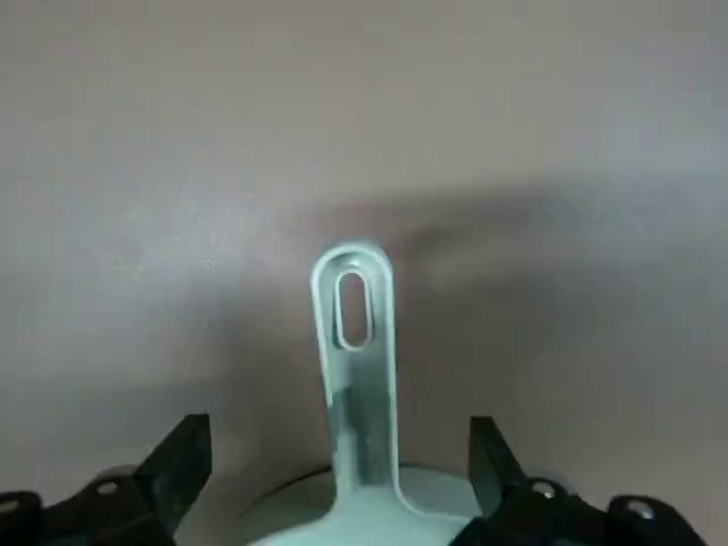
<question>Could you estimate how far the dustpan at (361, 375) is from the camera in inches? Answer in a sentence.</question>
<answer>The camera depth at the dustpan at (361, 375) is 8 inches.</answer>
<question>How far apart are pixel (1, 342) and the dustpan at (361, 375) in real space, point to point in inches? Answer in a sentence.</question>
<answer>Going straight from pixel (1, 342) to the dustpan at (361, 375) covers 9 inches.</answer>
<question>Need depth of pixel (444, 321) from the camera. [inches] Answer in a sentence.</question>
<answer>The distance between the lens and pixel (444, 321) is 10 inches.</answer>
